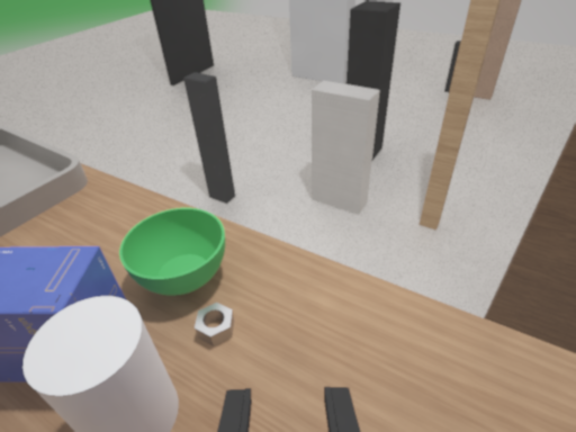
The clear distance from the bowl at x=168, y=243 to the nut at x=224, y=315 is 0.019 meters.
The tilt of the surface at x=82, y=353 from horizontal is 0 degrees.
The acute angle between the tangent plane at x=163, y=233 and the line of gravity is 22 degrees.
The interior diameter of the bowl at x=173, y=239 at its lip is 0.079 meters.
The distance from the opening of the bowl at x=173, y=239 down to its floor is 0.039 meters.
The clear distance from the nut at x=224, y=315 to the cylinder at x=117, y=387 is 0.035 meters.
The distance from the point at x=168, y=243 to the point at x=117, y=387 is 0.178 meters.
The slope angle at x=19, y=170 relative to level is 0 degrees.
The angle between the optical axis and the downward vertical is 50 degrees.
